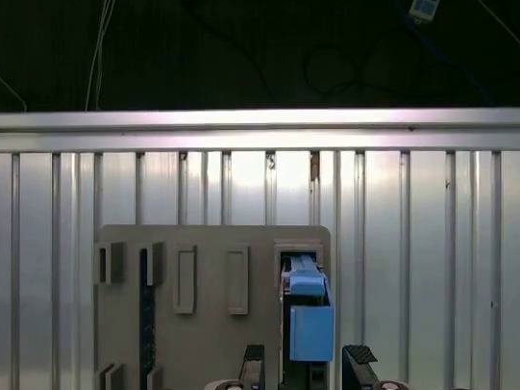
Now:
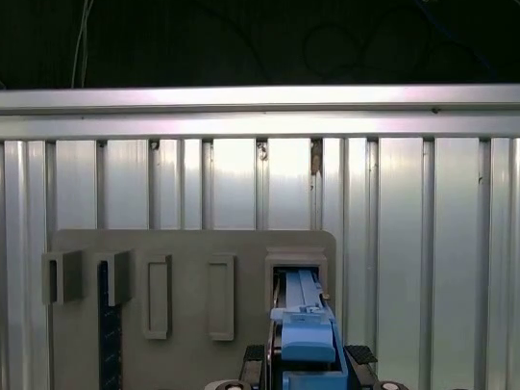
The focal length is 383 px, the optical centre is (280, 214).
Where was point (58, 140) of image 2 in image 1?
[104, 152]
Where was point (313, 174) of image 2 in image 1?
[312, 180]
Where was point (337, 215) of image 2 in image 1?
[332, 214]
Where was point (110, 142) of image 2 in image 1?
[147, 153]
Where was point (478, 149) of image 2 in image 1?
[445, 160]
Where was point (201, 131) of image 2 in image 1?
[221, 145]
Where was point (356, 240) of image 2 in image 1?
[347, 233]
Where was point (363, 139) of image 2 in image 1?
[352, 151]
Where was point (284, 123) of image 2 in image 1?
[288, 139]
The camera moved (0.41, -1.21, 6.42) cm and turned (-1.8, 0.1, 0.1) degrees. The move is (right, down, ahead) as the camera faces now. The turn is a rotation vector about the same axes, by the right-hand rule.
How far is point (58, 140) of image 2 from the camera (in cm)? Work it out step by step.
Match in image 1: (104, 152)
Lens distortion: small
Without the rotation = (104, 152) rotated by (1.8, -0.1, -0.1) degrees = (102, 140)
Disparity in x = 102 - 58 = 44 px
Pixels from centre = 102 - 280 = -178 px
Depth = (focal length × move right - pixels from centre × move ahead) / disparity = (383 × 0.41 - (-178) × 6.42) / 44 = (157.03 - (-1142.76)) / 44 = 1299.79 / 44 = 29.5 cm
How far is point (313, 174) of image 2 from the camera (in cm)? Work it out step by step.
Match in image 1: (312, 180)
Lens distortion: small
Without the rotation = (312, 180) rotated by (1.8, -0.1, -0.1) degrees = (311, 168)
Disparity in y = 168 - 174 = -6 px, too small to triangulate
Depth ≈ 28.0 cm
